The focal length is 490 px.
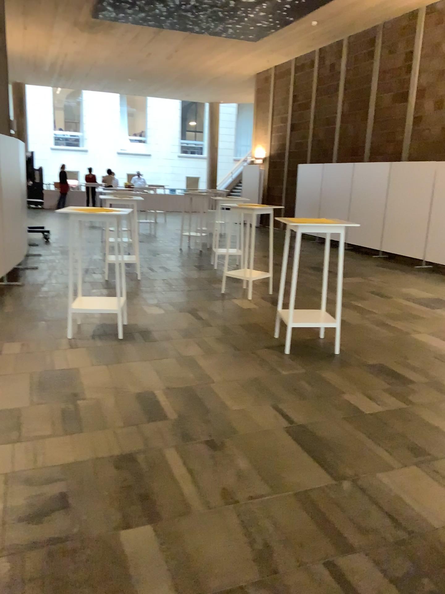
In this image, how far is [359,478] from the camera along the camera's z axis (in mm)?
2617

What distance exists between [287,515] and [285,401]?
1.22 meters

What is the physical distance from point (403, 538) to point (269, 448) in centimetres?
89

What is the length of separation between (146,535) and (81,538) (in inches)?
10.8

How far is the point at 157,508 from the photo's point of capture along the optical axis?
2326mm

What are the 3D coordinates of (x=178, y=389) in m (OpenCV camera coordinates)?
(-0.33, 0.69, 3.59)

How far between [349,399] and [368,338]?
146cm

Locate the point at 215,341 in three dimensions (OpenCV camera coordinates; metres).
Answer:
(-0.07, 0.43, 4.65)

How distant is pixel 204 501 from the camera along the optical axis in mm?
2385

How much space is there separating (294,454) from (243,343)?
1.88m

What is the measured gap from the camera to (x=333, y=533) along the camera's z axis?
7.19ft

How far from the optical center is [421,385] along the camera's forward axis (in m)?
3.86

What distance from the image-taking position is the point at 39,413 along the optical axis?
318 centimetres

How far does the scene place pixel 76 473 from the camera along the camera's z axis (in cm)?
256

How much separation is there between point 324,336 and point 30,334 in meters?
2.83

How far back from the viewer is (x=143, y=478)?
2.55m

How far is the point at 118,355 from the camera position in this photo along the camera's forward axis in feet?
13.9

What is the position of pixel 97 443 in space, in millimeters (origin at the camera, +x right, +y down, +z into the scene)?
(-729, 855, 2855)
